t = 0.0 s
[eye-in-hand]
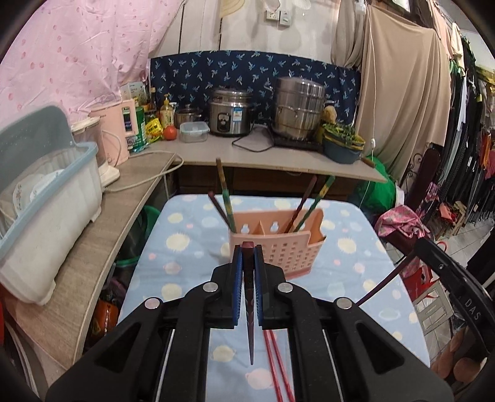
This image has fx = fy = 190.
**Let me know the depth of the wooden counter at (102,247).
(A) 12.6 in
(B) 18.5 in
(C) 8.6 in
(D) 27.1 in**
(A)

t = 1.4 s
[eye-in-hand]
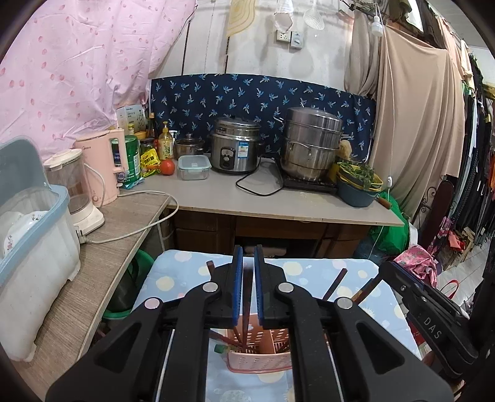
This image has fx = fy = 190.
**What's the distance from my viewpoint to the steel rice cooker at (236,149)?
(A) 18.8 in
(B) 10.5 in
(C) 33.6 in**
(C)

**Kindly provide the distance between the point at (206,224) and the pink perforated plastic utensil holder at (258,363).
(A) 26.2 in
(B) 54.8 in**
(A)

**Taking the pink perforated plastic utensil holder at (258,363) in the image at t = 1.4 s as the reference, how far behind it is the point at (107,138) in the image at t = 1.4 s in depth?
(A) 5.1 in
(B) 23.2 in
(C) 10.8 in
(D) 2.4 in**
(C)

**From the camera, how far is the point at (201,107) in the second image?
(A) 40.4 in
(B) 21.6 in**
(A)

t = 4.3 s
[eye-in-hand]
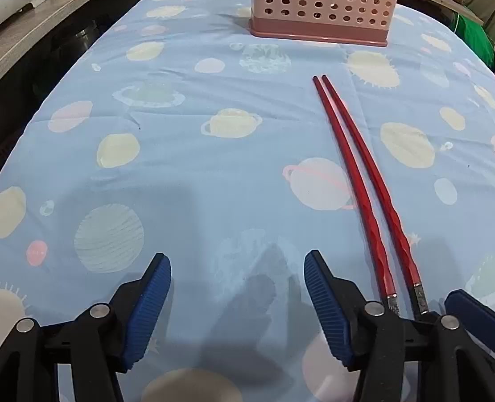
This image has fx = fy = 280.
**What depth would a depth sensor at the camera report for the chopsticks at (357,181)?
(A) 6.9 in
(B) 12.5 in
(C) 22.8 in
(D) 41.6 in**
(A)

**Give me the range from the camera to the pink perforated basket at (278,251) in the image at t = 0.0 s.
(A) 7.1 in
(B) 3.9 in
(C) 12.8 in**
(C)

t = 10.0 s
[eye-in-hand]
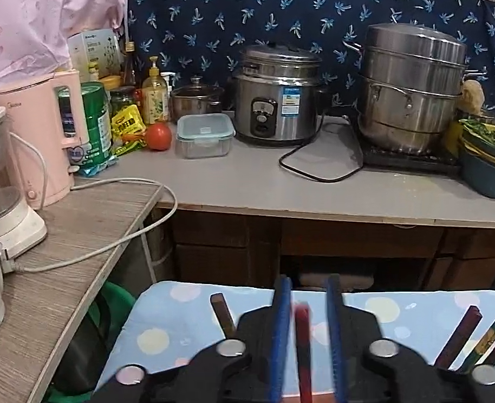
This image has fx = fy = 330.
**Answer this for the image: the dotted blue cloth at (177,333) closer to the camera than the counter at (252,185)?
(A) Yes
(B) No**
(A)

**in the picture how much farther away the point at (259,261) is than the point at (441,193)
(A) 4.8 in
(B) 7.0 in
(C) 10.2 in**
(B)

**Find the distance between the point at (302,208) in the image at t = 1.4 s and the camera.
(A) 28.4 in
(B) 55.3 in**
(A)

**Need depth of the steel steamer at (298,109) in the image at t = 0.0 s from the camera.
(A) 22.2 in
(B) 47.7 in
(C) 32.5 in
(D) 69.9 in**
(C)

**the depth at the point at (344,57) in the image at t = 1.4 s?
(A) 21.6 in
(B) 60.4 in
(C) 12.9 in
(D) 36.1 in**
(D)

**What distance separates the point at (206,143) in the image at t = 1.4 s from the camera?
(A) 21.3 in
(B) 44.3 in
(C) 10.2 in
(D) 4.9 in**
(B)

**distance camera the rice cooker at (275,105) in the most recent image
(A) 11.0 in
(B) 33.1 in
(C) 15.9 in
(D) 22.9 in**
(B)

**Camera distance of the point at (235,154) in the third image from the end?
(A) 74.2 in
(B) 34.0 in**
(B)

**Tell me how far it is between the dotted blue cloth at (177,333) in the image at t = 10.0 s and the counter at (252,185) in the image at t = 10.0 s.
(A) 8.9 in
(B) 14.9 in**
(B)

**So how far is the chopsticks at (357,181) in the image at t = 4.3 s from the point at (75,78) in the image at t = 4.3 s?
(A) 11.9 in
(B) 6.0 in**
(A)

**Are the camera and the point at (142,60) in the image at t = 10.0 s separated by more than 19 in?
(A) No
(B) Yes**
(B)

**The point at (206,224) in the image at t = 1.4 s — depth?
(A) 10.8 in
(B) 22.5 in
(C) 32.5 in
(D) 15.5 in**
(C)

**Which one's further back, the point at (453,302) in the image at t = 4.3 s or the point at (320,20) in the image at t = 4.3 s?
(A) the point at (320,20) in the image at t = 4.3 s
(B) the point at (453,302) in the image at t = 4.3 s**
(A)

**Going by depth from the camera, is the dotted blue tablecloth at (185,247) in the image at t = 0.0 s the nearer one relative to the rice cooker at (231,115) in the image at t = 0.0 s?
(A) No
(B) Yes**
(B)

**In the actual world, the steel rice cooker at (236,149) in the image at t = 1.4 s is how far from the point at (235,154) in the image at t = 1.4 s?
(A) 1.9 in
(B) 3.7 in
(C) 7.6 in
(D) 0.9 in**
(D)

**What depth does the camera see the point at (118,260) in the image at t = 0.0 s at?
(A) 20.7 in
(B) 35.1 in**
(A)

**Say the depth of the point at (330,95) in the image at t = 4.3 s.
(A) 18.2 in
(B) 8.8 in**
(B)

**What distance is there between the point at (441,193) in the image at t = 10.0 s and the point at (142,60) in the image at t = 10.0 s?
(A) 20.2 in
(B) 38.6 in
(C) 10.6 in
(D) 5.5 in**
(B)

